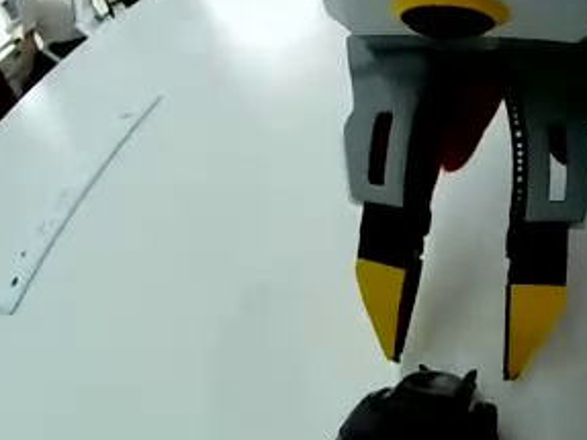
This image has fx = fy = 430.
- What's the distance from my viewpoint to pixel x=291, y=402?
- 0.191 meters
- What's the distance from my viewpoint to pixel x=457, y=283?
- 0.202 meters
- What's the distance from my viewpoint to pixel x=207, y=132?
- 0.386 meters
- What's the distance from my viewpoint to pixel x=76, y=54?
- 0.920 meters
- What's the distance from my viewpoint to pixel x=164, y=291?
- 0.268 meters
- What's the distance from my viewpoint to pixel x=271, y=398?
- 0.196 meters
